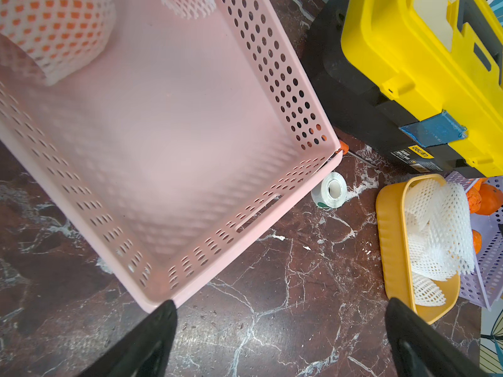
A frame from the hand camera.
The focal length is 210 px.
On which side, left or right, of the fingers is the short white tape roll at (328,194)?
right

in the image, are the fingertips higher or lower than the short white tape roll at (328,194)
lower

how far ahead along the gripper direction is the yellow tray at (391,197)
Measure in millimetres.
266

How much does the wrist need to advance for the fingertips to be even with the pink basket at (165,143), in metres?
0.182

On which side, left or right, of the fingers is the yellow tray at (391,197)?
right

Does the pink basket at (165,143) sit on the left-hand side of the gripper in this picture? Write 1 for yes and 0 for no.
1

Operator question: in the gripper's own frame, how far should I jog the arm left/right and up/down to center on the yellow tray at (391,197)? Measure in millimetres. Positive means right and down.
[197, 95]

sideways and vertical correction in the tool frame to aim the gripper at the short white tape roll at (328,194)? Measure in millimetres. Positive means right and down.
[75, 69]

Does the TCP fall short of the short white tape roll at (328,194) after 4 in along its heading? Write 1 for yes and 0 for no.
1

